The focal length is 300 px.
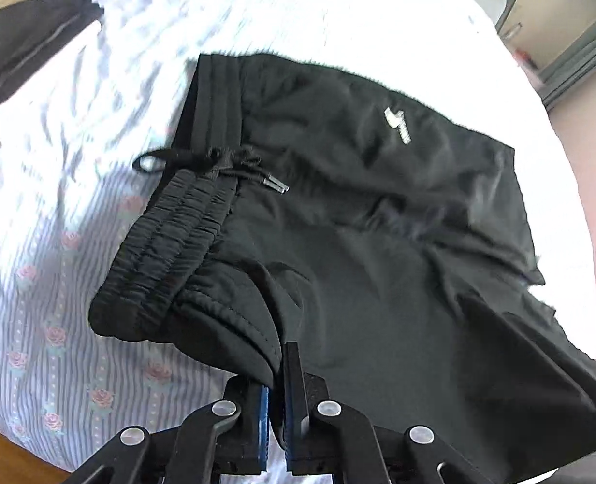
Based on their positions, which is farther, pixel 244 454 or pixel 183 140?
pixel 183 140

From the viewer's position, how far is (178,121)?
0.261m

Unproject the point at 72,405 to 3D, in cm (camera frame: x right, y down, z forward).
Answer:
(-18.0, 12.6, 16.1)

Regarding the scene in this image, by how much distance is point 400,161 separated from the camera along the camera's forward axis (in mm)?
289

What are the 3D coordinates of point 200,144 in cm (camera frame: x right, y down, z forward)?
(-7.6, -8.0, 22.1)

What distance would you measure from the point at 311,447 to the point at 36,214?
29.1cm

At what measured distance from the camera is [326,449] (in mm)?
62

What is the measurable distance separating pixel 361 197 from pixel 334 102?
0.365 ft

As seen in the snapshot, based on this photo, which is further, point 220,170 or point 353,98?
point 353,98

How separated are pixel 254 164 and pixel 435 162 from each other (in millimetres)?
214

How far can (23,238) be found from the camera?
0.187 metres

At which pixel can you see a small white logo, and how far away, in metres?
(398, 125), 0.317 metres

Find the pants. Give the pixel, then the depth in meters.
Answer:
[328,200], 0.250 meters

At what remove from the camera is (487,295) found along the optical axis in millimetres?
277

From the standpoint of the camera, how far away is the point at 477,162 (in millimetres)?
361

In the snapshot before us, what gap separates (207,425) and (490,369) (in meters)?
0.298

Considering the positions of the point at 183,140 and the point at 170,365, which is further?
the point at 183,140

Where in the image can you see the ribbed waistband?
[178, 234]

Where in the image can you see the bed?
[14, 239]

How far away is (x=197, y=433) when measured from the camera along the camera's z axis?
0.193ft

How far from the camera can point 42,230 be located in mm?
196
